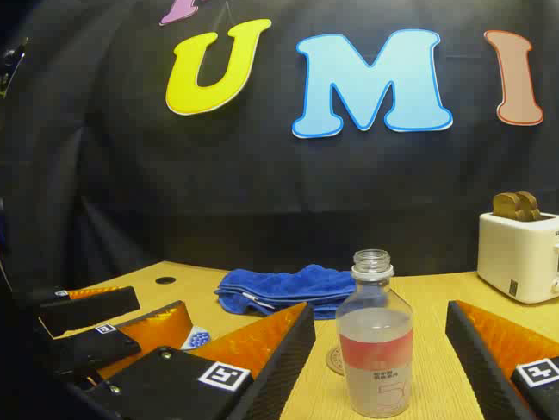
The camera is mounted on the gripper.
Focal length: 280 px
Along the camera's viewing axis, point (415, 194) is 21in out.
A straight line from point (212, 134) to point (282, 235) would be 13in long.
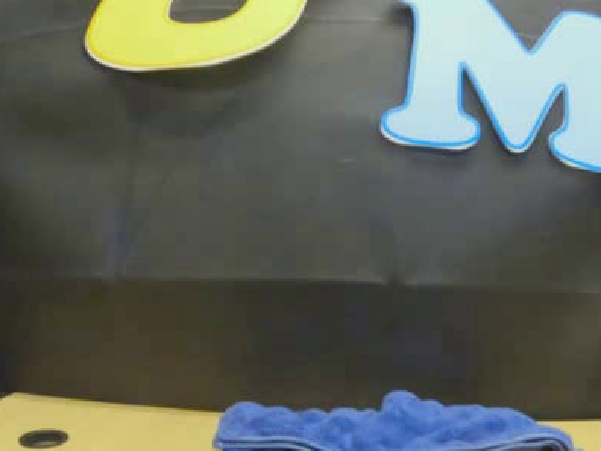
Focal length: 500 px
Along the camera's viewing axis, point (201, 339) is 22in out.
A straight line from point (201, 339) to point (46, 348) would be 9in long.
